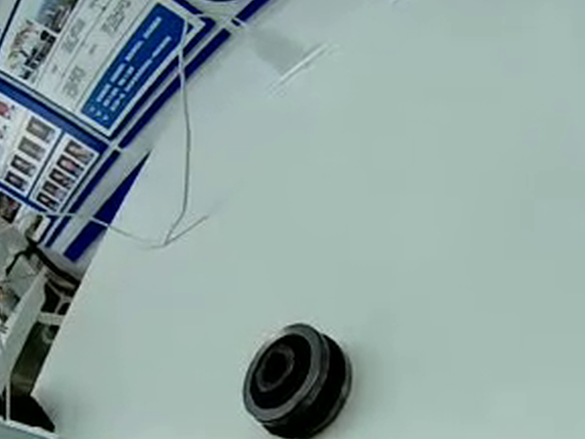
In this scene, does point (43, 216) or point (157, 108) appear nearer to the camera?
point (157, 108)

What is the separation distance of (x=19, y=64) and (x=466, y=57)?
2873 millimetres

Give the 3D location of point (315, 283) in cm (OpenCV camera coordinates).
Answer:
(1.2, 3.1, 21.2)

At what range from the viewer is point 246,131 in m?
0.490

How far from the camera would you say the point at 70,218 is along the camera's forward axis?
3.279 m

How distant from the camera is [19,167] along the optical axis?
2.898 meters

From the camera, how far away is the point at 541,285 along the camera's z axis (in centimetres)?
12.4

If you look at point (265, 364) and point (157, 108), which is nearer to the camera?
point (265, 364)

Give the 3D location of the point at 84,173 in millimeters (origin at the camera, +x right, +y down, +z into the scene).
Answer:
(-1511, -410, 2951)

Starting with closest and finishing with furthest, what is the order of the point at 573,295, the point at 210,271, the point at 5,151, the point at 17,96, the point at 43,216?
1. the point at 573,295
2. the point at 210,271
3. the point at 17,96
4. the point at 5,151
5. the point at 43,216

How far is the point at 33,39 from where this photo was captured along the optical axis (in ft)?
7.069

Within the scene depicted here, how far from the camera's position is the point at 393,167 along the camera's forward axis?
229 millimetres

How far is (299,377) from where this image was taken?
0.148 meters

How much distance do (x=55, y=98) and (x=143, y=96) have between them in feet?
2.017

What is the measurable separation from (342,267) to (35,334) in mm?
2139

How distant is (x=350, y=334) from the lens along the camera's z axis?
0.564 feet

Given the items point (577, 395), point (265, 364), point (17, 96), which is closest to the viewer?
point (577, 395)

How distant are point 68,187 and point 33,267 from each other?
1255 millimetres

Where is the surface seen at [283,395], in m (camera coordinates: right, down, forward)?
(-0.002, 0.063, 0.147)

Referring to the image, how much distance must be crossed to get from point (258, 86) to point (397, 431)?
1.759ft

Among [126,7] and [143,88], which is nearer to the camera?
[126,7]

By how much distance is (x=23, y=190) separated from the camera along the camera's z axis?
119.98 inches

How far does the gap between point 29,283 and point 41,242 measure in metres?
1.854
